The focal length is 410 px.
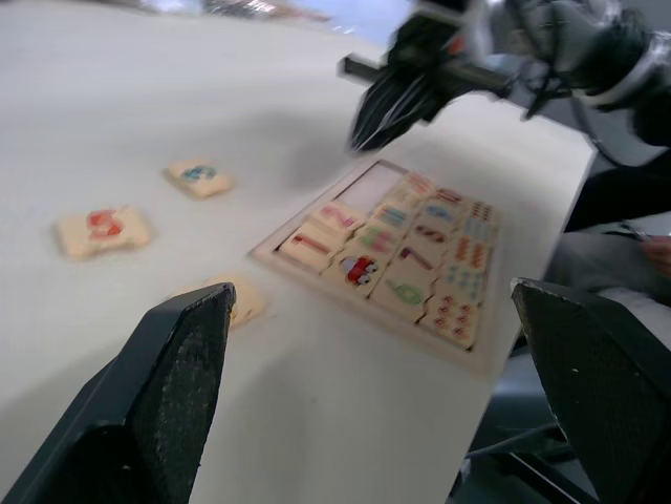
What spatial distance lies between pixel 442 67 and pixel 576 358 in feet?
0.730

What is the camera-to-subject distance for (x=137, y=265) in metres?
0.190

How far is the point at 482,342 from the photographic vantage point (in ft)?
0.702

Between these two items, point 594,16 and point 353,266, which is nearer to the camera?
point 353,266

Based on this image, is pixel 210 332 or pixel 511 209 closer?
pixel 210 332

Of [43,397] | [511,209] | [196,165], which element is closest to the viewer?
[43,397]

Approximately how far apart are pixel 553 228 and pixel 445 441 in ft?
0.880

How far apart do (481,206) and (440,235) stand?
0.084 metres

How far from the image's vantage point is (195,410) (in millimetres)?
75

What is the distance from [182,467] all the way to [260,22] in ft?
2.674

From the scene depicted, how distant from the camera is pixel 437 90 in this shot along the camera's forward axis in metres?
0.269

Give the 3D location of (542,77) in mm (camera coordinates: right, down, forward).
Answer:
(162, -136, 321)

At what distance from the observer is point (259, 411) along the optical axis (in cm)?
15.0

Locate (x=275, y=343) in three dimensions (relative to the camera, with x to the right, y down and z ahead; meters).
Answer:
(-0.026, 0.039, 0.177)

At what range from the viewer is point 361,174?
0.339 meters

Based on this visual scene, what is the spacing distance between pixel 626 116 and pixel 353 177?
24.7 centimetres

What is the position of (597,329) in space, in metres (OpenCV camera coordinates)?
(0.046, 0.014, 0.072)

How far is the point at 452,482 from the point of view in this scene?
0.150 meters

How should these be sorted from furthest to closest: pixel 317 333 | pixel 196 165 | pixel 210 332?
pixel 196 165
pixel 317 333
pixel 210 332

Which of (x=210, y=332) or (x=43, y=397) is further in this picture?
(x=43, y=397)

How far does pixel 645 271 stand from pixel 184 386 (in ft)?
3.716

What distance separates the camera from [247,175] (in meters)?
0.287

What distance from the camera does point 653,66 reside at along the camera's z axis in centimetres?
31.9
